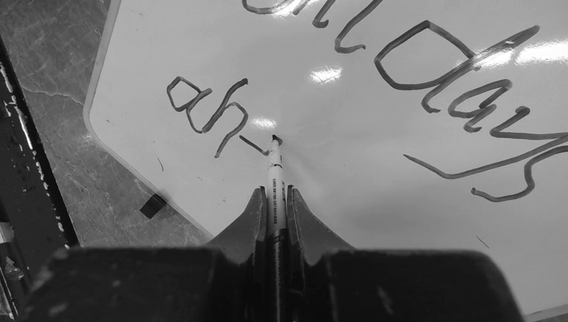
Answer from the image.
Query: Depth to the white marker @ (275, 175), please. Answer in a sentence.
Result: The camera is 14.7 centimeters from the white marker @ (275, 175).
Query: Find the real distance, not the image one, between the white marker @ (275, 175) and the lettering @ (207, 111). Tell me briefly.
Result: Best guess: 8.4 centimeters.
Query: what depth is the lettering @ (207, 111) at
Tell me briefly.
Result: Estimated at 20.1 centimeters.
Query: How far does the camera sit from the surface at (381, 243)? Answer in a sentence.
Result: Its depth is about 21.1 centimeters.
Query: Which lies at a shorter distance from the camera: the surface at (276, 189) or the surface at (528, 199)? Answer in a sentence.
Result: The surface at (276, 189) sits closer.
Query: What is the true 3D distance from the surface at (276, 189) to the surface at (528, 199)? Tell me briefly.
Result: Around 15.0 centimeters.
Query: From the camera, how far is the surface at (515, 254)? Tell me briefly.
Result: Roughly 18.4 centimeters.
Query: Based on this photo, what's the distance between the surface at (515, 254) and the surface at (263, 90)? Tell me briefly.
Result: Approximately 19.2 centimeters.
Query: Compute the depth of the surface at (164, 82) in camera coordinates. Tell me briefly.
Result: Roughly 20.1 centimeters.
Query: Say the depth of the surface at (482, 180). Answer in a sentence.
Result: I'd estimate 16.9 centimeters.
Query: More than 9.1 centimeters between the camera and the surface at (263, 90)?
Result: yes
